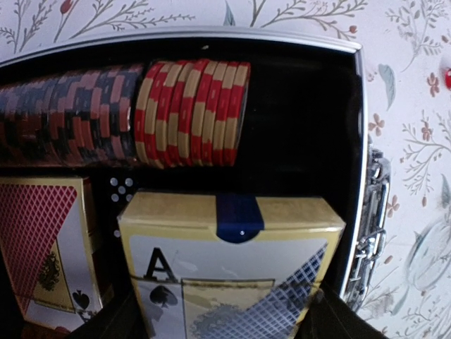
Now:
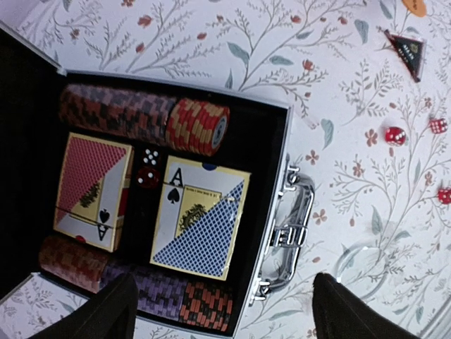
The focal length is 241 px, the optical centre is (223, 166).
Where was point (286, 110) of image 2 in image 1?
[353, 55]
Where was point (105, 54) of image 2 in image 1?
[18, 33]
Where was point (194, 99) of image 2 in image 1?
[177, 59]
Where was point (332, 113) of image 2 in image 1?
[388, 54]
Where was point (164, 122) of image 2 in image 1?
[127, 124]
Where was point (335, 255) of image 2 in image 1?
[407, 247]
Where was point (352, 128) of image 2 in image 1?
[413, 74]
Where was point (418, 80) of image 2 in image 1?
out of view
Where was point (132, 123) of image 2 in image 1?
[64, 144]
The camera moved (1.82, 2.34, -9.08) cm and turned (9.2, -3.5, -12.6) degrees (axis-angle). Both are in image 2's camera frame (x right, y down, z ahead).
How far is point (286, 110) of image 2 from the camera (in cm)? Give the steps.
Same point in image 1: (353, 55)
Lens distortion: too large to triangulate
Depth by eye: about 17.4 cm
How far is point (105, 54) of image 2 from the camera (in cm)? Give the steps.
Same point in image 1: (18, 33)
Lens distortion: too large to triangulate
Depth by eye: about 20.8 cm
